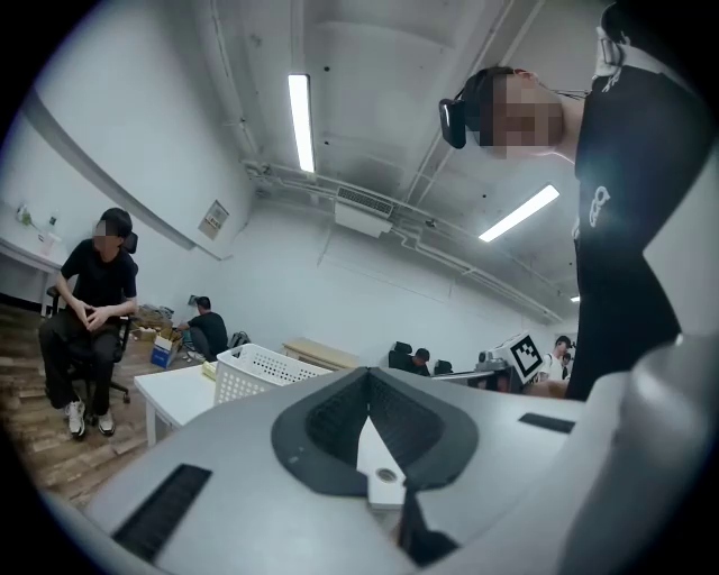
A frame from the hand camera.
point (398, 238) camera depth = 11.1 feet
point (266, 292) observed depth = 9.0 feet
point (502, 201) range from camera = 7.1 feet
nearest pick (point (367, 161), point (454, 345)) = Point (367, 161)
